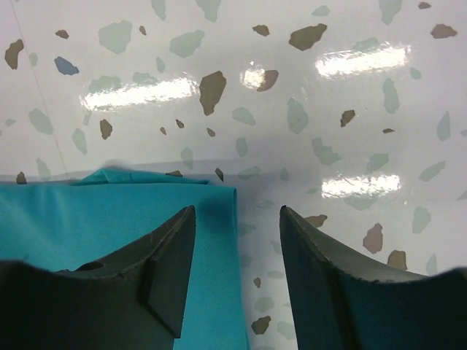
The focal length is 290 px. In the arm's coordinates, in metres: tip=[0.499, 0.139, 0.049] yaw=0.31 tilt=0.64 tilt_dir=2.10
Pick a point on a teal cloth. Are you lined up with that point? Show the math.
Teal cloth: pixel (59, 226)
Going straight down, the gripper lands at: (245, 194)
Offset right in the picture ≈ -0.118 m
Offset up in the picture ≈ -0.020 m
Picture right, in the arm's axes = (cos(yaw), sin(yaw)) = (cos(0.31), sin(0.31)) = (0.952, 0.305)
Picture up, in the arm's axes = (-sin(yaw), cos(yaw)) = (-0.305, 0.952)
Move = offset right × picture right + offset up × picture up = -0.118 × (0.952, 0.305) + (-0.020) × (-0.305, 0.952) = (-0.106, -0.055) m
Goal = tip + move = (0.499, 0.139) + (-0.106, -0.055) = (0.393, 0.084) m
Distance to move = √((-0.106)² + (-0.055)²) = 0.119 m
Lined up (within 0.02 m)? 0.119 ≥ 0.02, so no
